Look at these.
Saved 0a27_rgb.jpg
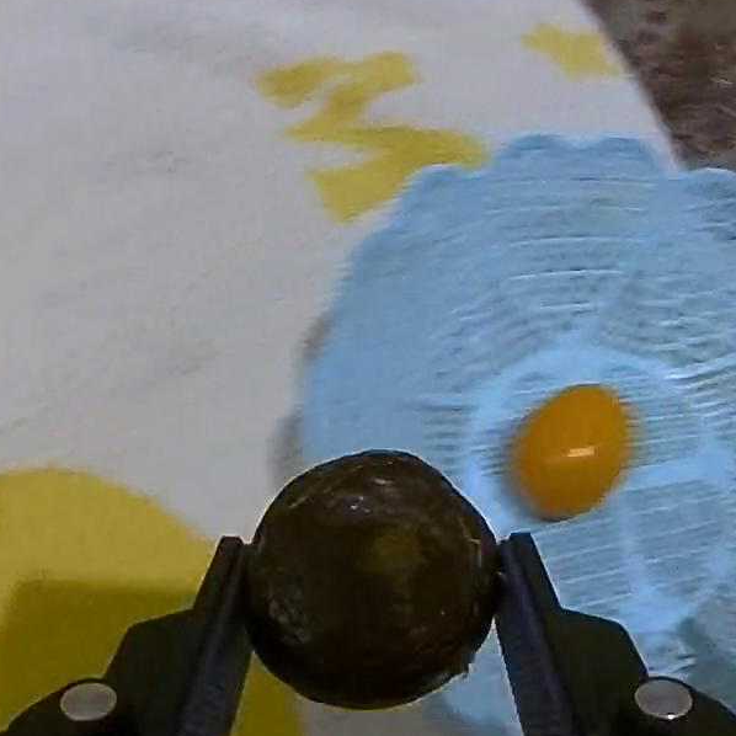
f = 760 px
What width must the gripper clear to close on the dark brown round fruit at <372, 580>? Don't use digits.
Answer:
four centimetres
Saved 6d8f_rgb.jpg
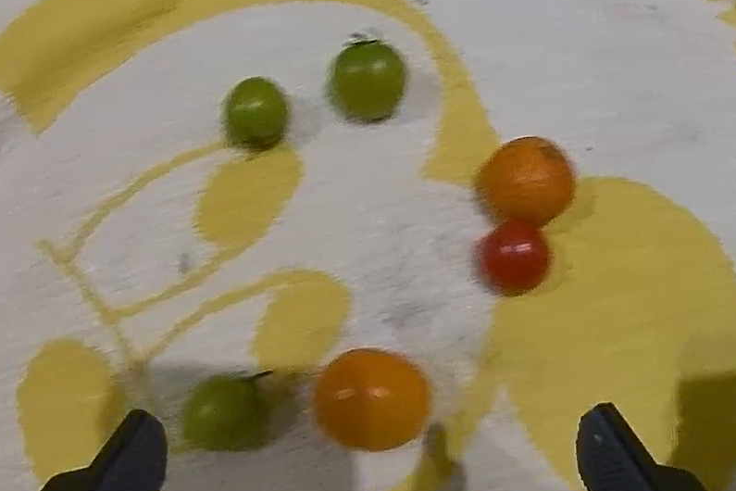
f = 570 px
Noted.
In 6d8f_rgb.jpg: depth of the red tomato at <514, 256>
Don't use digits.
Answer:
twenty-two centimetres
